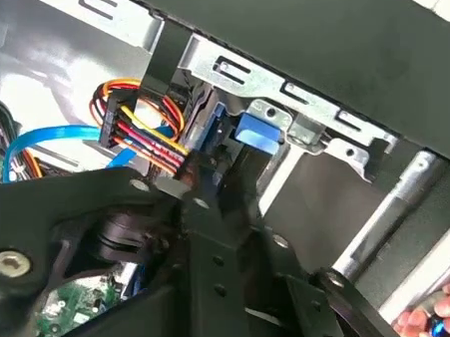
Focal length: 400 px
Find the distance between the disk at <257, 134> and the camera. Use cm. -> 14.7 cm
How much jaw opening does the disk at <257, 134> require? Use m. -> 0.010 m
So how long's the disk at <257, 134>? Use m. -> 0.017 m
